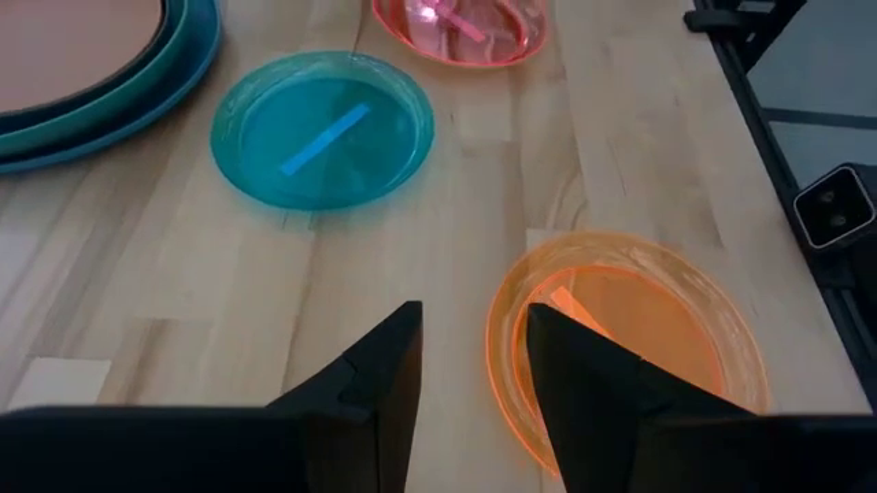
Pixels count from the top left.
### Relative to the gripper, how far over to the left or right is the green plate at pixel (92, 114)? Reply in plain English.
23.7cm left.

### Gripper fingertips — closer to the orange plate at pixel (610, 278) or the teal-green plate at pixel (321, 136)? Reply in plain English.
Nearer: the orange plate

### how far ahead along the gripper direction is the green plate at pixel (92, 114)
Reply in plain English.
19.9cm or so.

